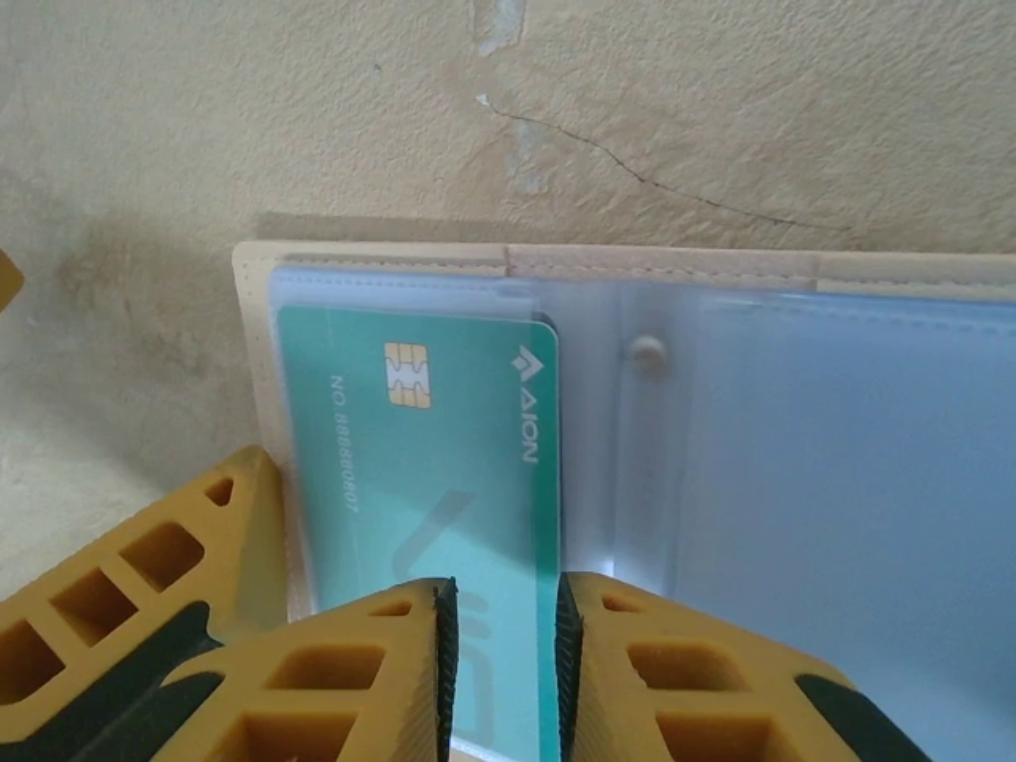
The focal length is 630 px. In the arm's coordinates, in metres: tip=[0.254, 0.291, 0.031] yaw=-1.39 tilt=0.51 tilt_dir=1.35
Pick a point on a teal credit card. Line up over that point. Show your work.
Teal credit card: pixel (453, 478)
Going straight down, the gripper lands at: (549, 555)
Offset right in the image: about -0.018 m
Offset up in the image: about 0.011 m
Image right, in the arm's axes = (cos(yaw), sin(yaw)) = (cos(-1.39), sin(-1.39)) = (0.180, -0.984)
Image up, in the arm's axes = (-sin(yaw), cos(yaw)) = (0.984, 0.180)
Move = offset right * image right + offset up * image up = -0.018 * (0.180, -0.984) + 0.011 * (0.984, 0.180) = (0.008, 0.020) m
New position = tip + move = (0.254, 0.291) + (0.008, 0.020) = (0.262, 0.311) m
Distance to move = sqrt(0.008^2 + 0.020^2) = 0.022 m
Lined up before the move (within 0.02 m)? 0.022 >= 0.02, so no
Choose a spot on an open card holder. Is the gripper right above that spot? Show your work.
Open card holder: pixel (383, 256)
Going straight down, the gripper lands at: (549, 555)
Offset right in the image: about -0.036 m
Offset up in the image: about 0.049 m
Image right, in the arm's axes = (cos(yaw), sin(yaw)) = (cos(-1.39), sin(-1.39)) = (0.180, -0.984)
Image up, in the arm's axes = (-sin(yaw), cos(yaw)) = (0.984, 0.180)
Move = offset right * image right + offset up * image up = -0.036 * (0.180, -0.984) + 0.049 * (0.984, 0.180) = (0.042, 0.044) m
New position = tip + move = (0.254, 0.291) + (0.042, 0.044) = (0.296, 0.335) m
Distance to move = sqrt(0.042^2 + 0.044^2) = 0.061 m
Lined up (within 0.02 m)? 0.061 >= 0.02, so no
